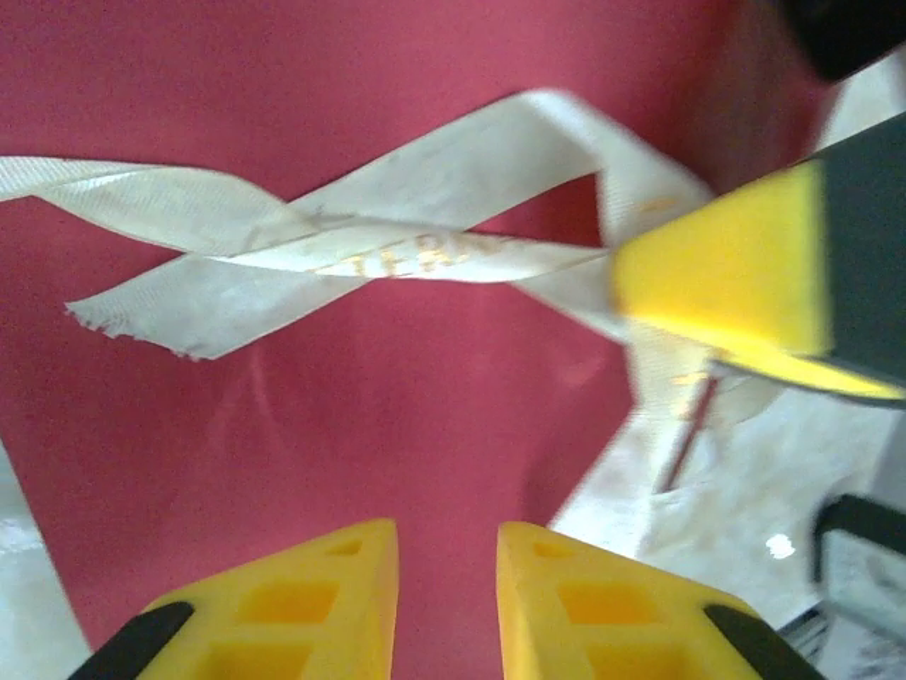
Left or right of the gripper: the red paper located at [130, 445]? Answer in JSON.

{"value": "left"}

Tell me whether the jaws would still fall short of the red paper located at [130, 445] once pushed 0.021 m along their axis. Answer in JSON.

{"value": true}

